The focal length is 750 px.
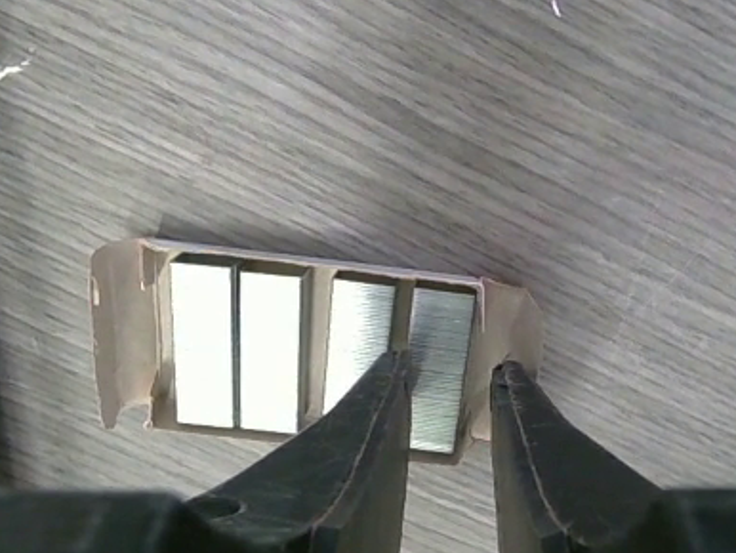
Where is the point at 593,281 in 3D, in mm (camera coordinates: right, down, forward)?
(46, 1, 147)

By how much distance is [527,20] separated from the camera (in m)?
0.133

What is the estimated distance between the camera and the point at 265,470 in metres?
0.090

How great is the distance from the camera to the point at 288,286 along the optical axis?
152mm

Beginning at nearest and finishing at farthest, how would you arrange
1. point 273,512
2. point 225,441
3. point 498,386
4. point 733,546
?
point 733,546 → point 273,512 → point 498,386 → point 225,441

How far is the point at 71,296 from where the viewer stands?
0.165 meters

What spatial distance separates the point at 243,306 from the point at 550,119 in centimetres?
7.1

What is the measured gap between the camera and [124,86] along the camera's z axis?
14.9 cm

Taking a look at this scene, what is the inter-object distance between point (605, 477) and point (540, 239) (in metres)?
0.070

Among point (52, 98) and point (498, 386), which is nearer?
point (498, 386)

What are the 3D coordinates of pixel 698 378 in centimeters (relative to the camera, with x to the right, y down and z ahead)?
(7.0, 2.2, 15.0)

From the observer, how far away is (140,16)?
0.144 metres

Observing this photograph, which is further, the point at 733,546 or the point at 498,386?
the point at 498,386

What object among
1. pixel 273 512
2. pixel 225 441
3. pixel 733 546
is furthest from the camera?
pixel 225 441

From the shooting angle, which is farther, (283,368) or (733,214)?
(283,368)

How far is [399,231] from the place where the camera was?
149 millimetres

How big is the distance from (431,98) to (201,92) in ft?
0.144

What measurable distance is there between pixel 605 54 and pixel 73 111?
102 mm

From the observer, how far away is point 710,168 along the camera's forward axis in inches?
5.34

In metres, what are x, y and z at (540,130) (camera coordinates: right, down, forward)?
(0.033, -0.028, 0.139)

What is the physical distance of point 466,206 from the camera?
0.146 metres

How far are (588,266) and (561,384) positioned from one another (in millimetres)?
27

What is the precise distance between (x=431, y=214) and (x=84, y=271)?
7.4 cm
